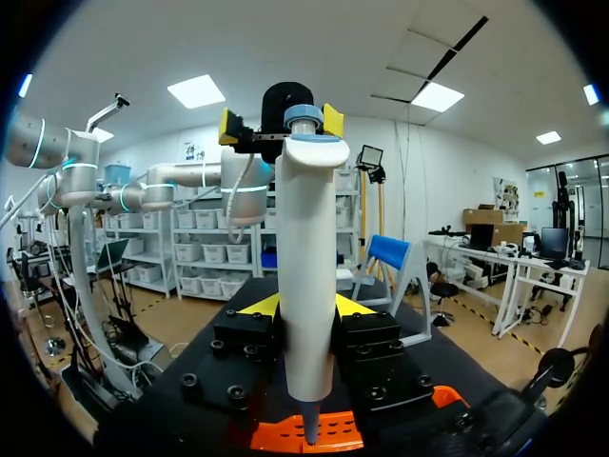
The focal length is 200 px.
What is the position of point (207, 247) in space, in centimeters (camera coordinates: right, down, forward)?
(-122.2, 29.0, 220.8)

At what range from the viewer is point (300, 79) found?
6.044 ft

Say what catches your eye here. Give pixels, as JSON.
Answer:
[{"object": "pipette", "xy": [304, 239]}]

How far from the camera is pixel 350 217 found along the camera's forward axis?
8.591 ft

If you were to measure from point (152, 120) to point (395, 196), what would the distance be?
3974mm

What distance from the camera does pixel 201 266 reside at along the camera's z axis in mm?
2210

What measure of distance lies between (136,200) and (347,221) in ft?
7.77

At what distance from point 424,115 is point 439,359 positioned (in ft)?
10.68

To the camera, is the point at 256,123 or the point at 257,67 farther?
the point at 256,123

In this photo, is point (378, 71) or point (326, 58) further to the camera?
point (378, 71)

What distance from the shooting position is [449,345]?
0.34 meters

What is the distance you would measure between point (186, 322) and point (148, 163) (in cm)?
285.6

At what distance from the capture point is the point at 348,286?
864 millimetres

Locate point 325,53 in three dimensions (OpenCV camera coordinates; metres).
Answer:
(0.162, -1.599, 1.392)

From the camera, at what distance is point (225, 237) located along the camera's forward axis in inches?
103.94

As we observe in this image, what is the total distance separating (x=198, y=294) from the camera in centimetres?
219.9

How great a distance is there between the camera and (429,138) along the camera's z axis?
2.74m

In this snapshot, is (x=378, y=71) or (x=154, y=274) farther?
(x=154, y=274)
